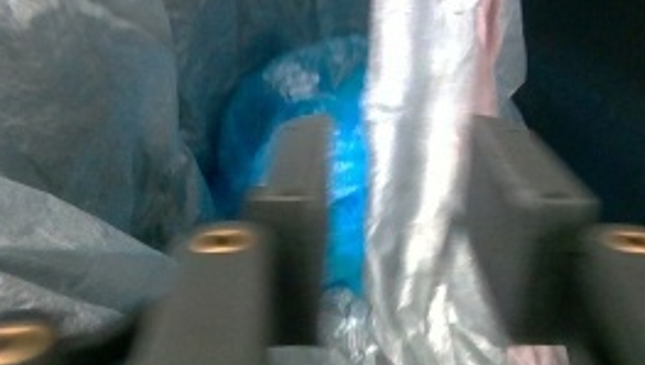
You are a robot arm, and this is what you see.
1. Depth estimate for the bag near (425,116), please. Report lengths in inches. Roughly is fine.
It's about 5 in away.
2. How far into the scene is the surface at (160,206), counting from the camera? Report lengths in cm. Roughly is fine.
It's 27 cm away.
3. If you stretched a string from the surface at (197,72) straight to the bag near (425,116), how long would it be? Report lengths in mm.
Close to 187 mm.
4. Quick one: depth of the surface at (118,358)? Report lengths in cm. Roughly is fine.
Depth: 7 cm.
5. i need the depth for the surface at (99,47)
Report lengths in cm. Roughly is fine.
Its depth is about 21 cm.
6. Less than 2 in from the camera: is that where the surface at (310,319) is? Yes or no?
No.
